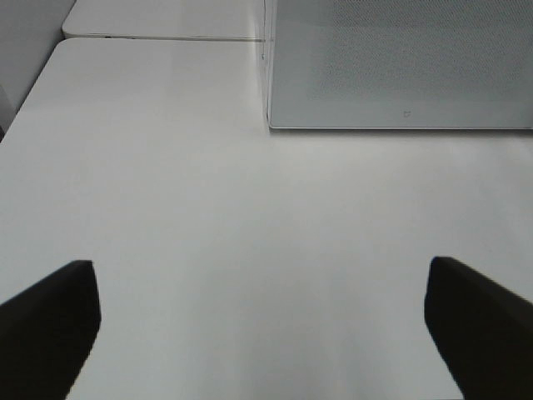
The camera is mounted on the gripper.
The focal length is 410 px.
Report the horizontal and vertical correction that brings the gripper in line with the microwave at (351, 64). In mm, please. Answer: Right: 99 mm; up: 32 mm.
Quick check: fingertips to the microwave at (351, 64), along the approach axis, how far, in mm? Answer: 365 mm.
